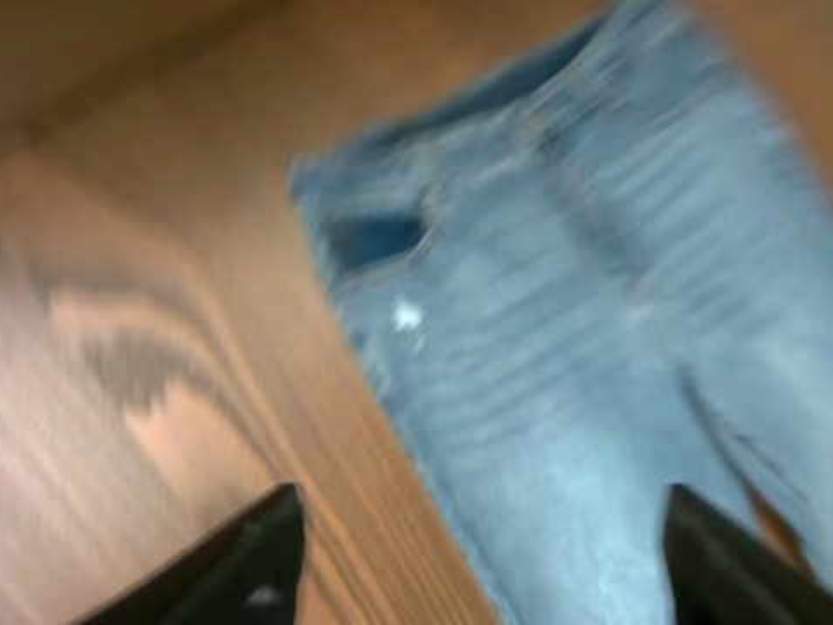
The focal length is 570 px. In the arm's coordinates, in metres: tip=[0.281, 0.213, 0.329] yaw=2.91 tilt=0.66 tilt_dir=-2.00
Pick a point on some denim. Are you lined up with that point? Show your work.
Denim: at (623, 328)
Where the gripper would land if lowered straight down: (417, 439)
Offset right in the picture ≈ 0.169 m
Offset up in the picture ≈ 0.092 m
Picture right, in the arm's axes = (cos(yaw), sin(yaw)) = (cos(2.91), sin(2.91)) = (-0.973, 0.230)
Picture up, in the arm's axes = (-sin(yaw), cos(yaw)) = (-0.230, -0.973)
Move = offset right × picture right + offset up × picture up = 0.169 × (-0.973, 0.230) + 0.092 × (-0.230, -0.973) = (-0.186, -0.051) m
Target = tip + move = (0.281, 0.213) + (-0.186, -0.051) = (0.095, 0.162) m
Length of the move = √((-0.186)² + (-0.051)²) = 0.193 m
Lined up (within 0.02 m)? 0.193 ≥ 0.02, so no
